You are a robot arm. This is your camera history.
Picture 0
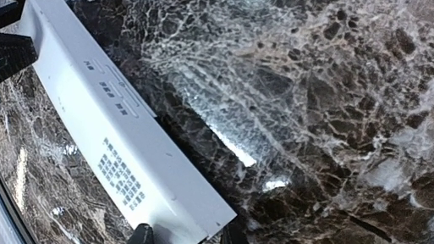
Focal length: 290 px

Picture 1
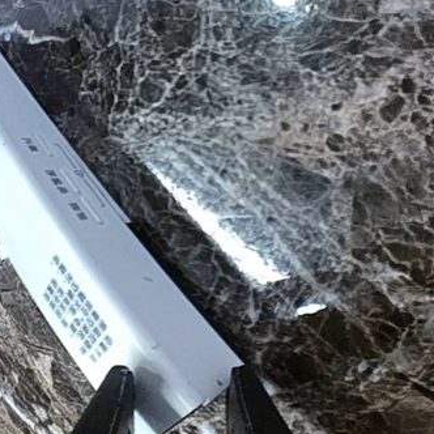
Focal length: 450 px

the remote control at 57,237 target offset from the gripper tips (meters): 0.031 left, 0.025 up, 0.024 forward
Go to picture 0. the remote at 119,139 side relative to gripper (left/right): left
